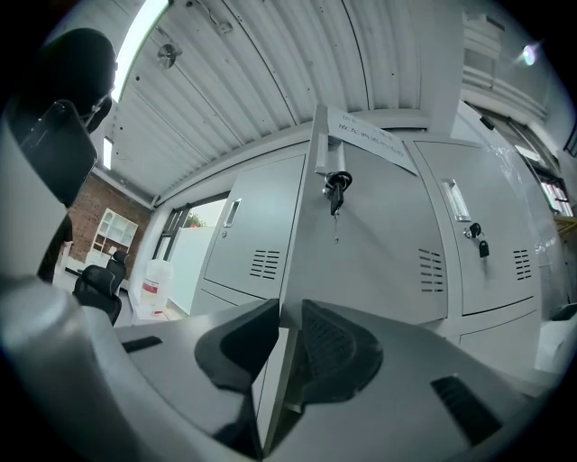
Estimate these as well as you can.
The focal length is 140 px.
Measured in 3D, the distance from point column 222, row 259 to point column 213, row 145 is 6 feet.
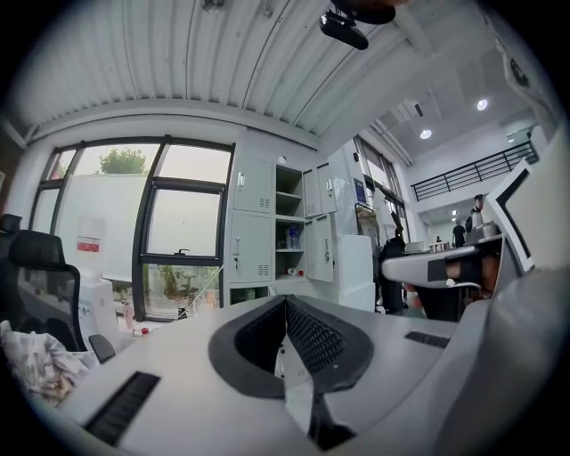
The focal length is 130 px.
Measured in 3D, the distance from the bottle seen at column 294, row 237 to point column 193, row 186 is 4 feet.
